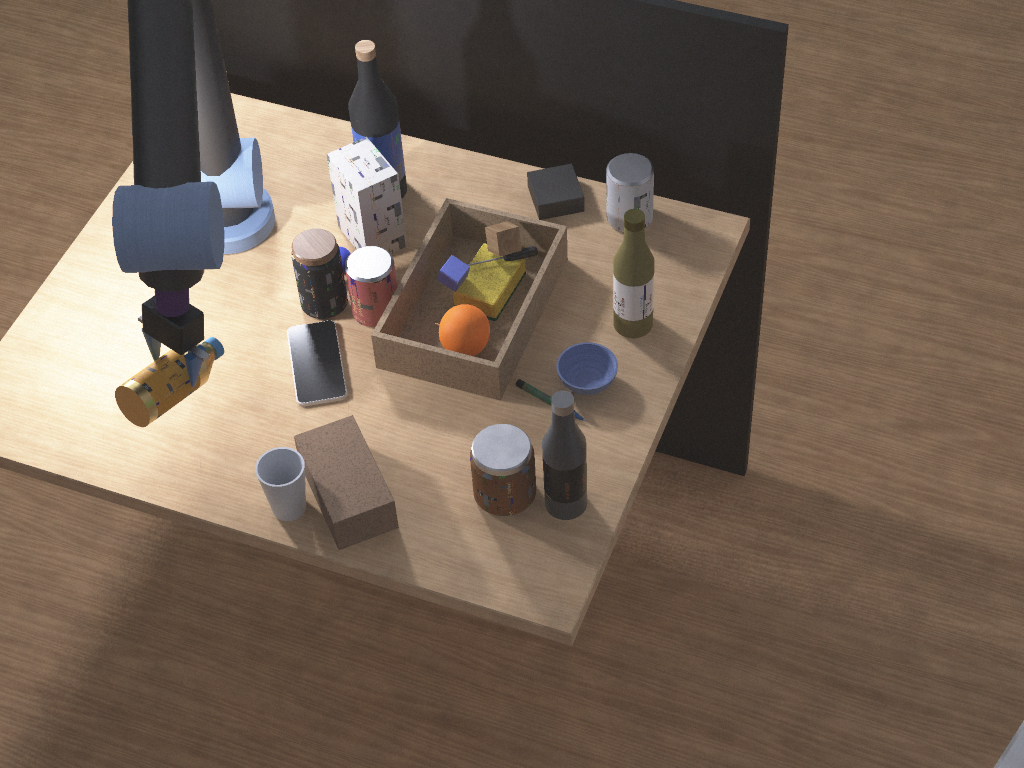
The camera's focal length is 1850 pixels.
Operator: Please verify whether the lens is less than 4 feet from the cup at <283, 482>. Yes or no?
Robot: No
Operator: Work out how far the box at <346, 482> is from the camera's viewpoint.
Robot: Roughly 8.4 feet
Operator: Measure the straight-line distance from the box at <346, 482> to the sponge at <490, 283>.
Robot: Roughly 1.4 feet
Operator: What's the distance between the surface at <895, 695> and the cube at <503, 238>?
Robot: Roughly 3.7 feet
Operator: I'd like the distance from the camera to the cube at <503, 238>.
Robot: Roughly 9.2 feet
